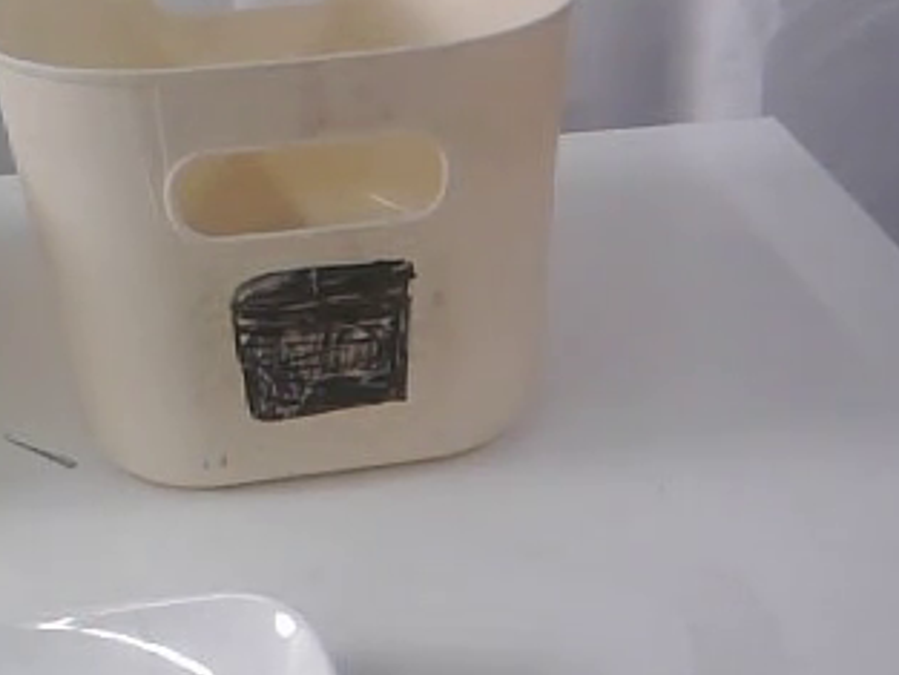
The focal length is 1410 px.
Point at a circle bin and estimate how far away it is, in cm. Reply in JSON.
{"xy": [291, 199], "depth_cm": 61.2}
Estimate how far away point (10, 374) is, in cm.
54.0
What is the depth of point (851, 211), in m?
0.615
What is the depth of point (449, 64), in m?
0.371
